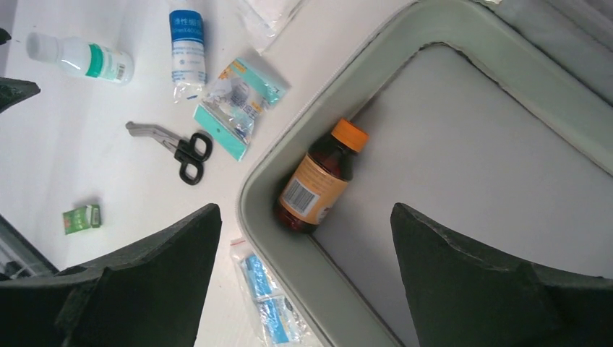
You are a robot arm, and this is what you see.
[request] Find the distance between the lid at pixel (x=348, y=133) and the camera. In cm, please.
[reply] approx. 24.6 centimeters
[request] Where along the depth axis is the white bottle at pixel (x=84, y=58), counting from the camera in cm?
[reply] approx. 35.0 centimeters
[request] Please work out how wide the brown bottle at pixel (x=322, y=176) is. In cm, please.
[reply] approx. 4.1 centimeters
[request] What does the white bottle at pixel (x=84, y=58) measure across in cm?
[reply] approx. 4.1 centimeters
[request] Sanity check: how long is the brown bottle at pixel (x=322, y=176) really in cm?
[reply] approx. 9.9 centimeters
